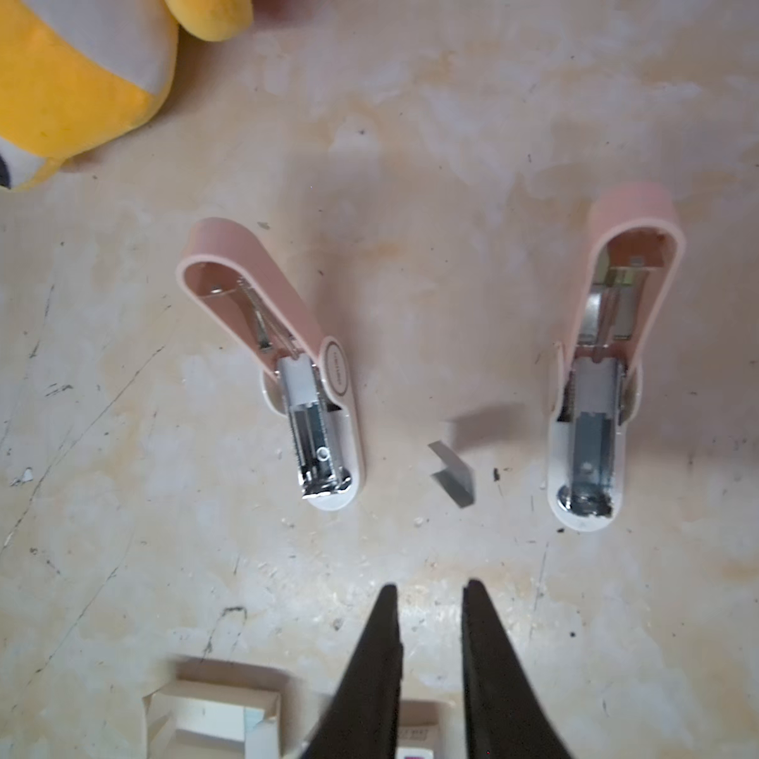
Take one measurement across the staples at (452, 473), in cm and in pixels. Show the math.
Physical span ≈ 2.8 cm
Edges: (428, 446), (475, 499)
Span in the image = √((475 - 428)² + (499 - 446)²) = 71 px
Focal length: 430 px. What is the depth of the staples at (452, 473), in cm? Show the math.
Depth = focal length · physical span / span in the image = 430 · 2.8 / 71 = 17.0 cm
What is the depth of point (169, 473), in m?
0.20
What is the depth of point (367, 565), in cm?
18.3
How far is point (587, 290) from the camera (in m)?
0.12
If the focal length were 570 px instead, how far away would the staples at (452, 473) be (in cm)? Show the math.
Depth = focal length · physical span / span in the image = 570 · 2.8 / 71 = 22.5 cm
